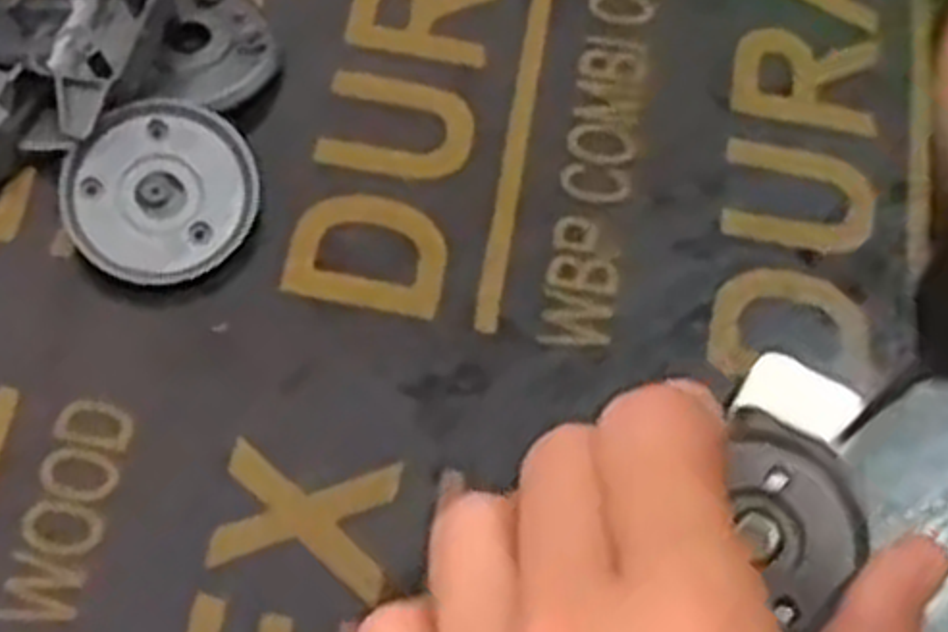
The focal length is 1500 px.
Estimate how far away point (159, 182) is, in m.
0.339
